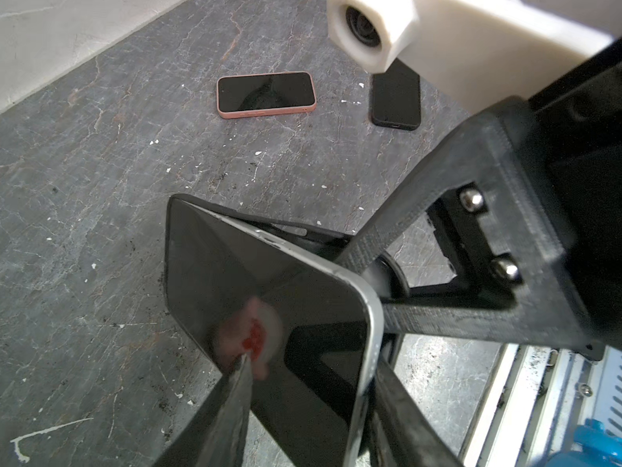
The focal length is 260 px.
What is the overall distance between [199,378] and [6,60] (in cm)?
51.3

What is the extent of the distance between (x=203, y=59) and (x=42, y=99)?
24.8cm

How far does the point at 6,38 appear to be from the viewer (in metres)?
0.359

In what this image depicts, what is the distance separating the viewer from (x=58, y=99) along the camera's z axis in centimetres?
38.9

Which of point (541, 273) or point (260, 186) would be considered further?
point (260, 186)

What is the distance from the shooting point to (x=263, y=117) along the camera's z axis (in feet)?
1.293

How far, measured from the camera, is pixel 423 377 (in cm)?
27.9

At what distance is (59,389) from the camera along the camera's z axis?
25.9 cm

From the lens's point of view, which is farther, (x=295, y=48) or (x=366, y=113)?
(x=295, y=48)

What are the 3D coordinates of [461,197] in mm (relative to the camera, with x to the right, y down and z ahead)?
(46, -10, 81)

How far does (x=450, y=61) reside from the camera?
0.304 ft

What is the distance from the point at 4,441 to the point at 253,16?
63.3 cm

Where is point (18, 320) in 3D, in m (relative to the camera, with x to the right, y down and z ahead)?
(-0.311, 0.086, 0.279)

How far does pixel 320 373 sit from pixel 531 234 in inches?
2.87

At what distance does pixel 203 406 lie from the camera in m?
0.071

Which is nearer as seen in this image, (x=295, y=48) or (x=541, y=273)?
(x=541, y=273)

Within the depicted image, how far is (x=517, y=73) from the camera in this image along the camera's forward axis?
3.08 inches
